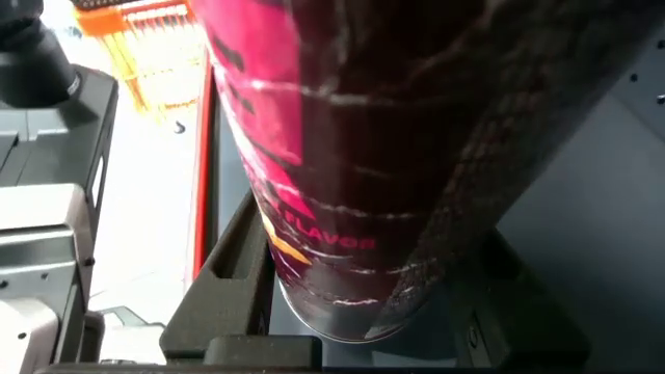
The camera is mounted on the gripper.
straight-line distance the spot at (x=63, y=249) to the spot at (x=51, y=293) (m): 0.042
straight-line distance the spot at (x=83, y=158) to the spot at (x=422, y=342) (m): 0.403
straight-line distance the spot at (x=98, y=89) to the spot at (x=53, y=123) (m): 0.072
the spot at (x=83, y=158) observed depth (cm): 38.0
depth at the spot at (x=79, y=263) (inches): 13.2
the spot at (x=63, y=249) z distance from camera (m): 0.329
